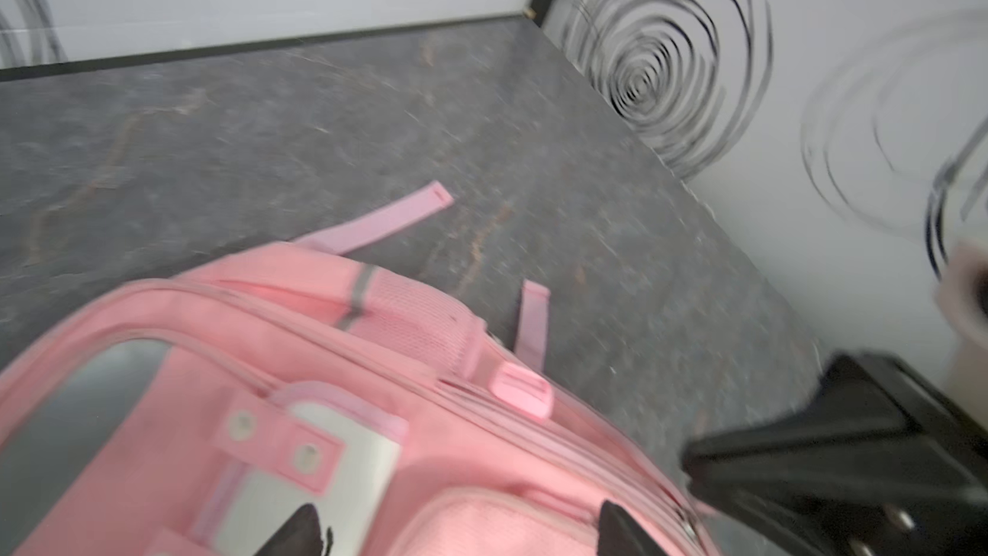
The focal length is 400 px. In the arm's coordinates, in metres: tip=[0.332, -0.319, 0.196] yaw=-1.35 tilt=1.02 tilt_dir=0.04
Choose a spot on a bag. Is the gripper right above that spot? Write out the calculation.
Bag: pixel (266, 383)
Where the gripper would land: (404, 532)
Offset right in the image ≈ -0.066 m
Offset up in the image ≈ 0.059 m
Image right, in the arm's axes = (cos(yaw), sin(yaw)) = (cos(-1.35), sin(-1.35)) = (0.219, -0.976)
Image up, in the arm's axes = (-sin(yaw), cos(yaw)) = (0.976, 0.219)
Move = offset right × image right + offset up × image up = -0.066 × (0.219, -0.976) + 0.059 × (0.976, 0.219) = (0.043, 0.077) m
Goal = tip + move = (0.332, -0.319) + (0.043, 0.077) = (0.375, -0.242) m
Distance to move = √(0.043² + 0.077²) = 0.088 m
Lined up (within 0.02 m)? 0.088 ≥ 0.02, so no
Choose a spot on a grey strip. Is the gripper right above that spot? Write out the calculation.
Grey strip: pixel (49, 450)
Where the gripper would land: (404, 532)
Offset right in the image ≈ -0.141 m
Offset up in the image ≈ 0.029 m
Image right, in the arm's axes = (cos(yaw), sin(yaw)) = (cos(-1.35), sin(-1.35)) = (0.219, -0.976)
Image up, in the arm's axes = (-sin(yaw), cos(yaw)) = (0.976, 0.219)
Move = offset right × image right + offset up × image up = -0.141 × (0.219, -0.976) + 0.029 × (0.976, 0.219) = (-0.003, 0.144) m
Goal = tip + move = (0.332, -0.319) + (-0.003, 0.144) = (0.329, -0.175) m
Distance to move = √((-0.003)² + 0.144²) = 0.144 m
Lined up (within 0.02 m)? 0.144 ≥ 0.02, so no
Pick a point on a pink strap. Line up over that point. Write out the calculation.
Pink strap: pixel (341, 238)
Where the gripper would land: (404, 532)
Offset right in the image ≈ -0.048 m
Offset up in the image ≈ 0.210 m
Image right, in the arm's axes = (cos(yaw), sin(yaw)) = (cos(-1.35), sin(-1.35)) = (0.219, -0.976)
Image up, in the arm's axes = (-sin(yaw), cos(yaw)) = (0.976, 0.219)
Move = offset right × image right + offset up × image up = -0.048 × (0.219, -0.976) + 0.210 × (0.976, 0.219) = (0.194, 0.093) m
Goal = tip + move = (0.332, -0.319) + (0.194, 0.093) = (0.526, -0.226) m
Distance to move = √(0.194² + 0.093²) = 0.215 m
Lined up before the move (within 0.02 m)? 0.215 ≥ 0.02, so no
